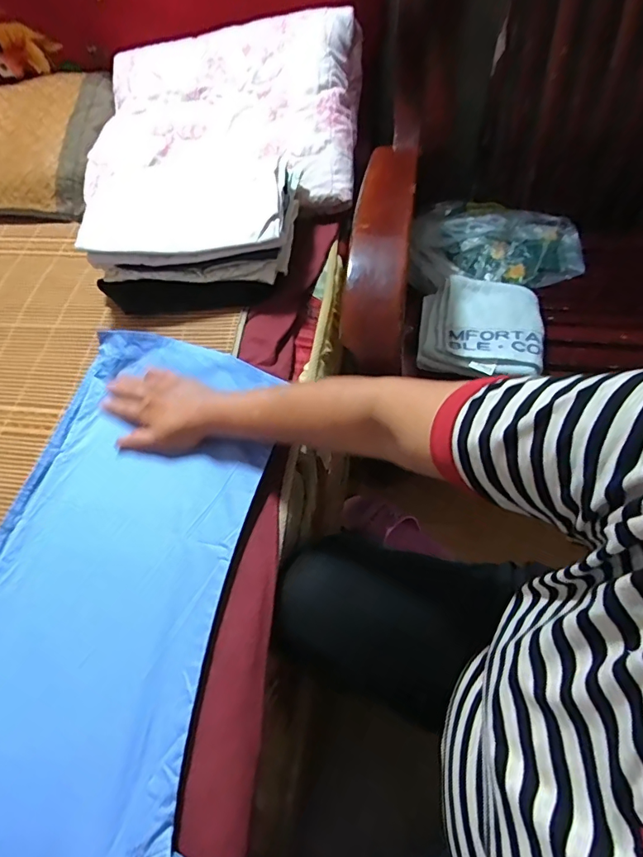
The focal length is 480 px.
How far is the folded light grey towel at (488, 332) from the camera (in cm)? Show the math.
Endpoints: (419, 329), (544, 329)
True size ~ 19.8 cm
Size in the image = 544 - 419 = 125 px
Distance from the camera = focal length * true size / size in the image = 480 * 19.8 / 125 = 76.0 cm
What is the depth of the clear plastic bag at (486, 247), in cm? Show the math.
Endpoints: (409, 249), (580, 241)
True size ~ 31.3 cm
Size in the image = sqrt((580 - 409)**2 + (249 - 241)**2) = 171 px
Distance from the camera = focal length * true size / size in the image = 480 * 31.3 / 171 = 87.9 cm
